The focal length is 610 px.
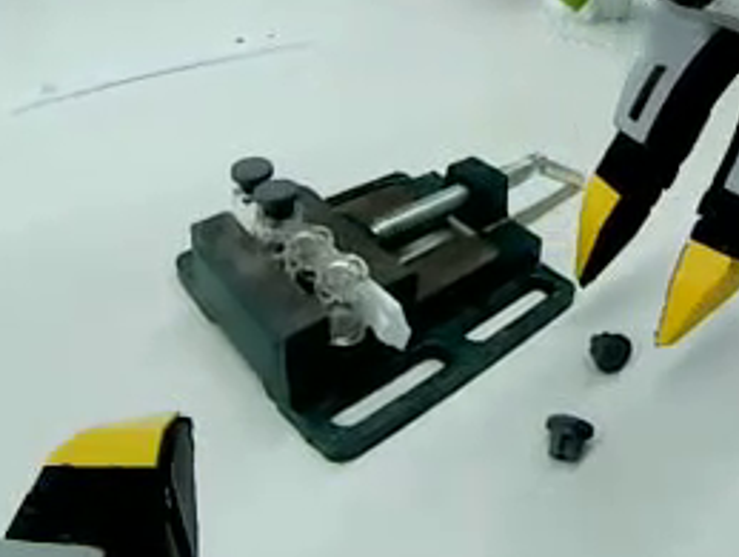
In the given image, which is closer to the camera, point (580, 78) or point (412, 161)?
point (412, 161)

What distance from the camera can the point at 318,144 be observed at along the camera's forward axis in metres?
0.409

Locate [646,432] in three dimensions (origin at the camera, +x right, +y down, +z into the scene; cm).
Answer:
(11.1, 6.9, 22.9)

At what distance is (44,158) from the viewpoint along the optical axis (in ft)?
1.230

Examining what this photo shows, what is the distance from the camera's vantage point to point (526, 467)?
22.0 centimetres

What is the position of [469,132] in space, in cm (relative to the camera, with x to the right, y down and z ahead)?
(7.3, -10.8, 43.4)

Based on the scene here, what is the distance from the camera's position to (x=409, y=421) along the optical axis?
0.236m

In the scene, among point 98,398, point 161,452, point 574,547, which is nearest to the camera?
point 161,452

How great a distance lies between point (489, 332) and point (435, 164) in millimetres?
158

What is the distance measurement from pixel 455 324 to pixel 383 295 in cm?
6.0

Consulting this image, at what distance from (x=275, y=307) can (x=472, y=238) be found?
113mm

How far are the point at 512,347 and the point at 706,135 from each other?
33.4 centimetres

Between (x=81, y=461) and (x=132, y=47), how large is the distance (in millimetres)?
538

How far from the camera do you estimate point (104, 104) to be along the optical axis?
0.445 m

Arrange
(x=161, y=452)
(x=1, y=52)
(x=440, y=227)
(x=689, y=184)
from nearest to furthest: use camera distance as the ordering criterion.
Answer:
(x=161, y=452) → (x=440, y=227) → (x=689, y=184) → (x=1, y=52)

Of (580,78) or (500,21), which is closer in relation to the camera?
(580,78)

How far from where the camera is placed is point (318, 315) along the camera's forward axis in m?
0.219

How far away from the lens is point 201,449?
223mm

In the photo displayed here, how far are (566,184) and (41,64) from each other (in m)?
0.489

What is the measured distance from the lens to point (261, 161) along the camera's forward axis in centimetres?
25.9

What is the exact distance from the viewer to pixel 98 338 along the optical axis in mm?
261

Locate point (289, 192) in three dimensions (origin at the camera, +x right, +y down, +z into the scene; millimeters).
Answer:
(-33, -34, 242)

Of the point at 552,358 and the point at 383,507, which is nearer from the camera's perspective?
the point at 383,507
